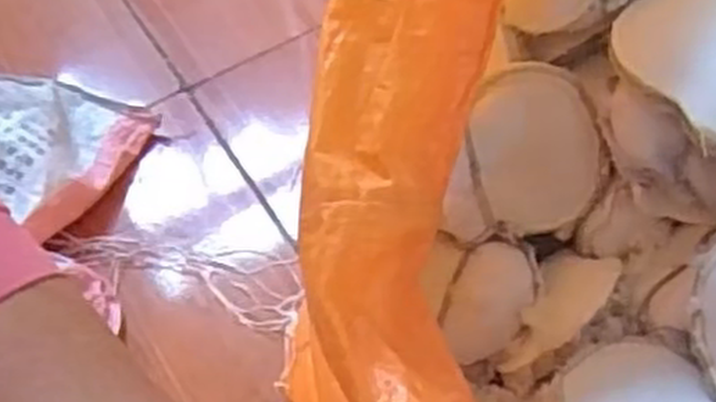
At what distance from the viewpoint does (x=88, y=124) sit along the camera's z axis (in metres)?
1.057

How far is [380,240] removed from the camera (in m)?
0.608

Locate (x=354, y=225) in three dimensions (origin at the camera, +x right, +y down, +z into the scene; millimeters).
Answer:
(-2, 15, 587)

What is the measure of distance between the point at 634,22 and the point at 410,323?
0.302 m

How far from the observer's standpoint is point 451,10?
631 mm

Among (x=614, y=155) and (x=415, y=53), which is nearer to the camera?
(x=415, y=53)

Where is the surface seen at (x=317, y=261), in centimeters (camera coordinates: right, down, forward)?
(-2.4, 3.6, 57.6)

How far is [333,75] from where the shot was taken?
614 millimetres

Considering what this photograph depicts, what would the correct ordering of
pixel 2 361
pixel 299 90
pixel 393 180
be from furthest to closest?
1. pixel 299 90
2. pixel 393 180
3. pixel 2 361

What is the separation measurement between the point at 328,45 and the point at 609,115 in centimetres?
26.0

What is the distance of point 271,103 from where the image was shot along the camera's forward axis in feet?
3.862

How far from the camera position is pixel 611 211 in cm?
79.8

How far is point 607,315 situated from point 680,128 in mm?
158

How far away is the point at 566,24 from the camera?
782mm

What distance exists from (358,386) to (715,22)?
1.284 feet

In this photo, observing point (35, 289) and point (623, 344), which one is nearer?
point (35, 289)

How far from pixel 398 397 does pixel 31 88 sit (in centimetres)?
66.8

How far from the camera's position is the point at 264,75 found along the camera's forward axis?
1152 mm

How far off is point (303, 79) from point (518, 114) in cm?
43.5

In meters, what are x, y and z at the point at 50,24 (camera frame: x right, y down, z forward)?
(-0.385, -0.223, 1.228)

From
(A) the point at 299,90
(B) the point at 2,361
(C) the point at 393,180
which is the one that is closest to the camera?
(B) the point at 2,361

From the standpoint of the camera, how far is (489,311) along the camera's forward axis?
2.597ft

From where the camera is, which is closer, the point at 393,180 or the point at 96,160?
the point at 393,180
